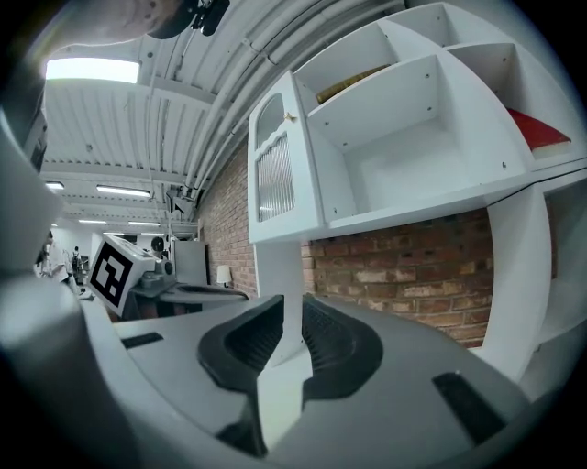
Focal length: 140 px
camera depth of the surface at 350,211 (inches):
16.4
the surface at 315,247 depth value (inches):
25.9
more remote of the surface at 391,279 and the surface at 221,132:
surface at 221,132
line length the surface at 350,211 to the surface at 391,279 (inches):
11.6
